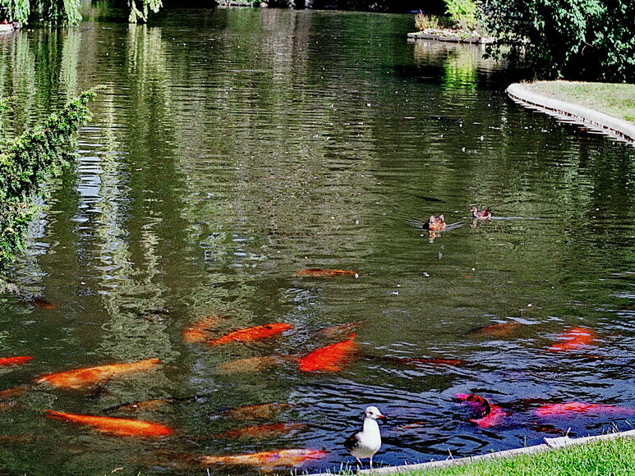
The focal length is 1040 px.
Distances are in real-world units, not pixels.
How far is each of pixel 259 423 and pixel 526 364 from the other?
327 centimetres

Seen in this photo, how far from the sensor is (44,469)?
8579mm

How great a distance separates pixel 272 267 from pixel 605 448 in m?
7.05

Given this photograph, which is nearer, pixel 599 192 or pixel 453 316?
pixel 453 316

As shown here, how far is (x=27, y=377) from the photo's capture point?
10.4m

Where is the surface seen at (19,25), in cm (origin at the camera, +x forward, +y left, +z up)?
(5356, 1561, 1118)

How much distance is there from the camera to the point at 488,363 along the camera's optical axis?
37.2ft

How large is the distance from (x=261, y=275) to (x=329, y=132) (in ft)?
38.5

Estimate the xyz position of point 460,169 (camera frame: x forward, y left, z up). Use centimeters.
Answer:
(2169, -294, 142)

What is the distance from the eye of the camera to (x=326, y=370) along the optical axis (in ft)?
35.9

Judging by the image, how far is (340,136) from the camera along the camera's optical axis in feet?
81.6

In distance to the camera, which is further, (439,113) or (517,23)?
(517,23)

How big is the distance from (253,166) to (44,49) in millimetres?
24286

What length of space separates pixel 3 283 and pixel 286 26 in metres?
55.5

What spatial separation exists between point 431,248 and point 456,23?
5277cm

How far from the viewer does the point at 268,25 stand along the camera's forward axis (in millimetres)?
66249

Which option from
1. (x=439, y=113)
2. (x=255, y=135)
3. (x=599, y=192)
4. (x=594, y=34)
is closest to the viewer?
(x=599, y=192)

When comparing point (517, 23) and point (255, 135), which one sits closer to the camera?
point (255, 135)

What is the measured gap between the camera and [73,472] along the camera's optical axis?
854cm

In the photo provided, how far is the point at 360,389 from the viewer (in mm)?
10512

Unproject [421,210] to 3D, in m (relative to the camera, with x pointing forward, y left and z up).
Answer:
(17.95, -1.77, 0.47)

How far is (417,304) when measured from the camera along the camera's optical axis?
1319cm

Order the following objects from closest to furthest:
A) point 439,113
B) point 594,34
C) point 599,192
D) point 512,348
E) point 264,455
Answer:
point 264,455
point 512,348
point 599,192
point 439,113
point 594,34
